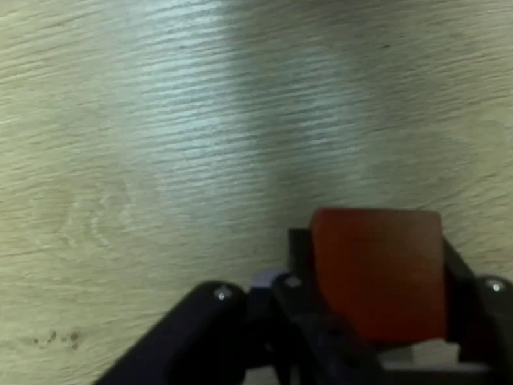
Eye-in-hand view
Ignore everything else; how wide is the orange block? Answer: 3.9 centimetres
